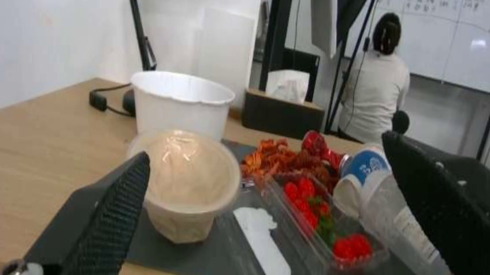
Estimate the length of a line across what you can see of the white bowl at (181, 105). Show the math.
True span ≈ 18.2 cm
Endpoints: (135, 101), (228, 109)
Span in the image = sqrt((228 - 135)^2 + (109 - 101)^2) = 93 px
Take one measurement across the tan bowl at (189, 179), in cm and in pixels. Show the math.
True span ≈ 15.9 cm
Endpoints: (173, 131), (208, 234)
Span in the image = sqrt((208 - 173)^2 + (234 - 131)^2) = 109 px
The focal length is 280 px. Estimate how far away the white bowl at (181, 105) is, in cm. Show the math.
Depth = focal length * true span / span in the image = 280 * 18.2 / 93 = 54.8 cm
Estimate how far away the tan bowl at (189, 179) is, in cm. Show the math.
Depth = focal length * true span / span in the image = 280 * 15.9 / 109 = 40.8 cm
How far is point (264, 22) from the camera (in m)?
2.655
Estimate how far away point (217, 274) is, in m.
0.313
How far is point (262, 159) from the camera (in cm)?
55.3
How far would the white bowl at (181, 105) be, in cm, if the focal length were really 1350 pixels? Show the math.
Depth = focal length * true span / span in the image = 1350 * 18.2 / 93 = 264.2 cm
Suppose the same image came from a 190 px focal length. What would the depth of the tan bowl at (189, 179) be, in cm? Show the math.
Depth = focal length * true span / span in the image = 190 * 15.9 / 109 = 27.7 cm
